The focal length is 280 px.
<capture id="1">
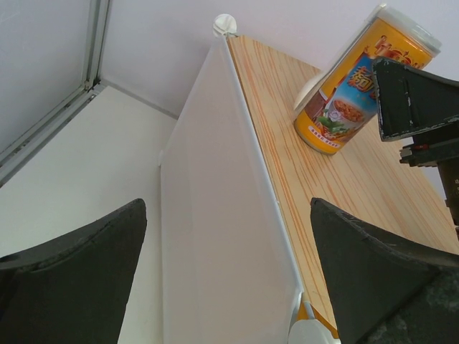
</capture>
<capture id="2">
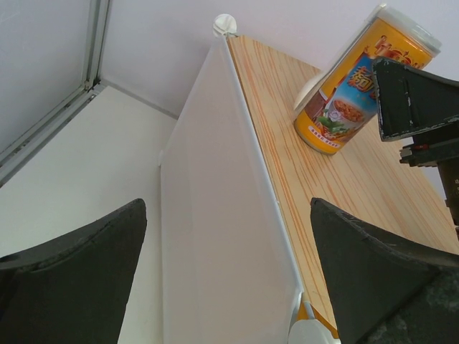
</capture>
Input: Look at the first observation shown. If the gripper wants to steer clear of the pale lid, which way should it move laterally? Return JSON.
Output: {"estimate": "left"}
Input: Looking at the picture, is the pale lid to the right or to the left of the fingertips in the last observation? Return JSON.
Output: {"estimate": "right"}
